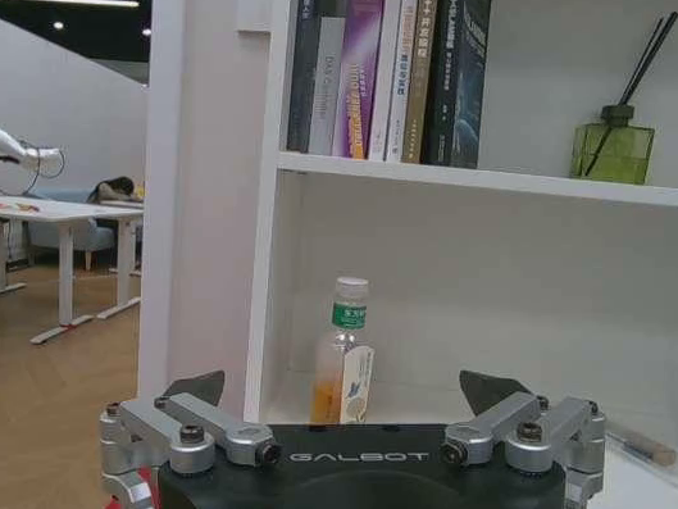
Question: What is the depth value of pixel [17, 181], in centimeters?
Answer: 414.2

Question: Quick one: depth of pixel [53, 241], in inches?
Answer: 182.0

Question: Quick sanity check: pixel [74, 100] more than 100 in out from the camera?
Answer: Yes

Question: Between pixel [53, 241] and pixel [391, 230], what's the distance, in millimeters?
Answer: 4739

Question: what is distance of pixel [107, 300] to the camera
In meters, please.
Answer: 3.733

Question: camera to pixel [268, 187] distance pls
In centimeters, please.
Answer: 54.3

